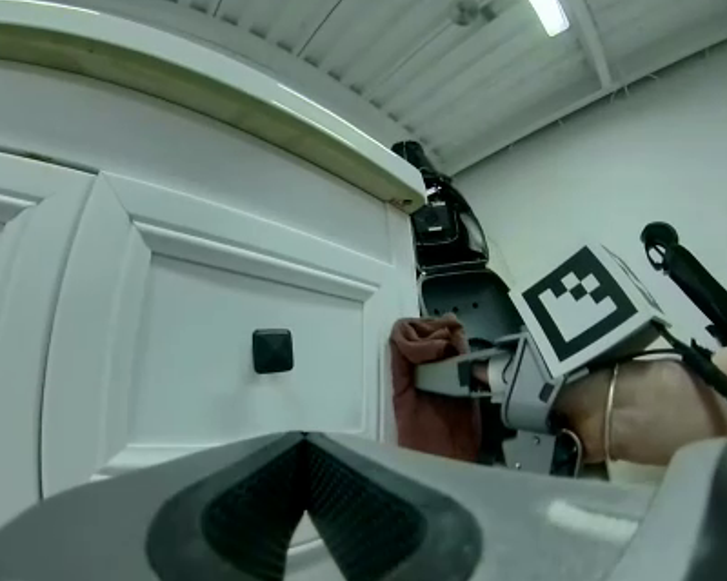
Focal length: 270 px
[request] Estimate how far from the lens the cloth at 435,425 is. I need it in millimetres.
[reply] The camera is 239 millimetres from the cloth at 435,425.
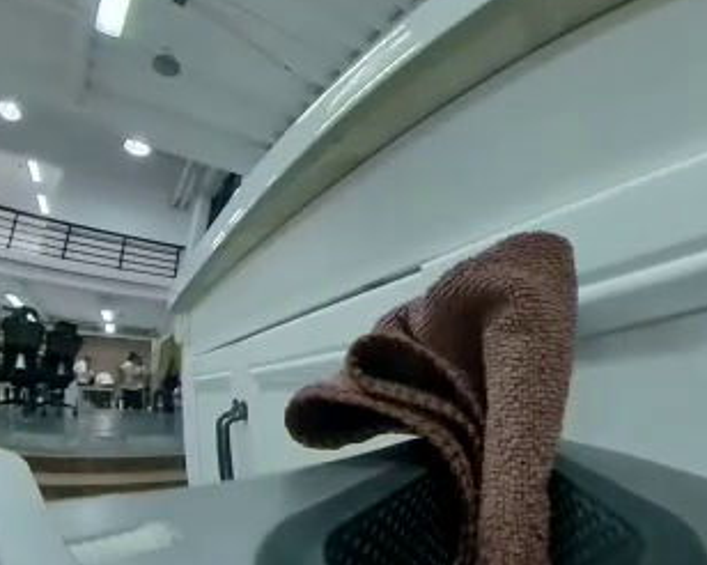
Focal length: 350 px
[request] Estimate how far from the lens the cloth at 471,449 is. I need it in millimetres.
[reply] The camera is 77 millimetres from the cloth at 471,449.
